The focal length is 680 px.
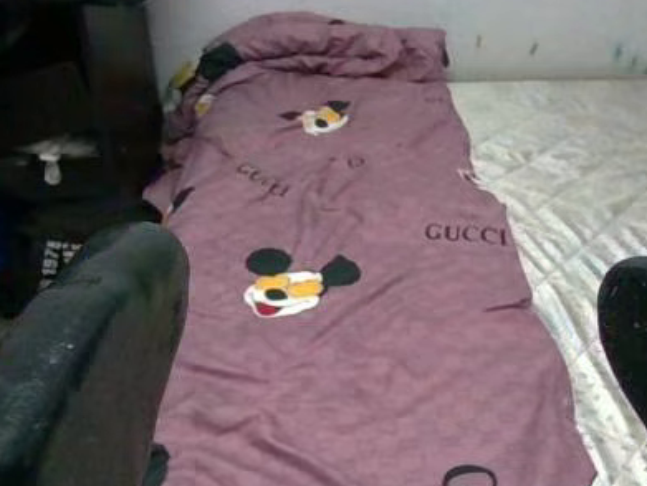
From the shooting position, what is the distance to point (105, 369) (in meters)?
0.070

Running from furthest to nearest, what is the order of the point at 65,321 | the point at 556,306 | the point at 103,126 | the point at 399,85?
the point at 399,85 → the point at 103,126 → the point at 556,306 → the point at 65,321

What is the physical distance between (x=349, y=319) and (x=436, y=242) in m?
0.181

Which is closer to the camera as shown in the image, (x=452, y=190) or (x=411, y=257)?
(x=411, y=257)

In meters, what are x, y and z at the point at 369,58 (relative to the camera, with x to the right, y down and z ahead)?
(0.090, -0.359, 1.293)

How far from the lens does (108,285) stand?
7.7 cm

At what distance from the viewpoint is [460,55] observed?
4.605 feet

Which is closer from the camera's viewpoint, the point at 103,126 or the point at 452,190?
the point at 452,190

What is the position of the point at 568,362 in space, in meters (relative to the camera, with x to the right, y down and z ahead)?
(0.245, 0.120, 0.660)

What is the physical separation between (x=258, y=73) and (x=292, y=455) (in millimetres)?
901

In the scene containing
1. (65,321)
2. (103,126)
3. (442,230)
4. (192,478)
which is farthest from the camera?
(103,126)

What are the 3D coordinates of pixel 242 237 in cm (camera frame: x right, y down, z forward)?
(-10.2, -0.7, 85.5)

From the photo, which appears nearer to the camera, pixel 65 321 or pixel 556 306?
pixel 65 321

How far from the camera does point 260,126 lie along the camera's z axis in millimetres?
1123

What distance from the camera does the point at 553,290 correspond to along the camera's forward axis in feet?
2.496

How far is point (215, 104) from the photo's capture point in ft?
4.049

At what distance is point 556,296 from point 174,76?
0.935 m

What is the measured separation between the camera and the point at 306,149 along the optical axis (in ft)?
3.432

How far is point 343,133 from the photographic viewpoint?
1.093 m

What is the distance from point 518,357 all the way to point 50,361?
0.624 m

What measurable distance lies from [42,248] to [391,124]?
1.954 ft

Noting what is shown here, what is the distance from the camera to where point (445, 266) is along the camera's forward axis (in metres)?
0.780

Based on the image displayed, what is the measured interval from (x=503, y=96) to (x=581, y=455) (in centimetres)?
93.5
